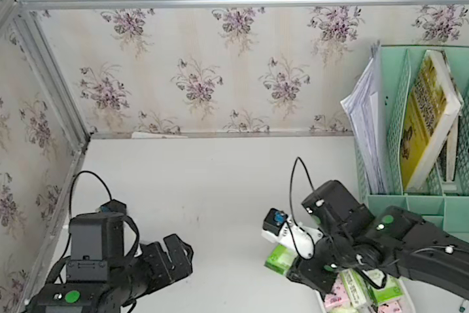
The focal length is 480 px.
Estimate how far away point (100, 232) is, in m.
0.574
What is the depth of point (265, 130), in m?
1.263
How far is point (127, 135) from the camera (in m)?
1.249
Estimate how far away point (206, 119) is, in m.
1.237
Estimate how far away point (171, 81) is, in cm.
115.3
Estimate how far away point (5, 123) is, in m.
0.965
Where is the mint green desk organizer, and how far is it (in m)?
(456, 192), 1.116 m
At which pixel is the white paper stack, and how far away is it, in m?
(363, 103), 0.879 m
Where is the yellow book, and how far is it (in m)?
(434, 103), 0.961 m
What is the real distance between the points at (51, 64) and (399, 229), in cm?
88.4
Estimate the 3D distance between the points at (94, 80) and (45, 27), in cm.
15.7
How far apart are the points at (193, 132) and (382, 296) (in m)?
0.667
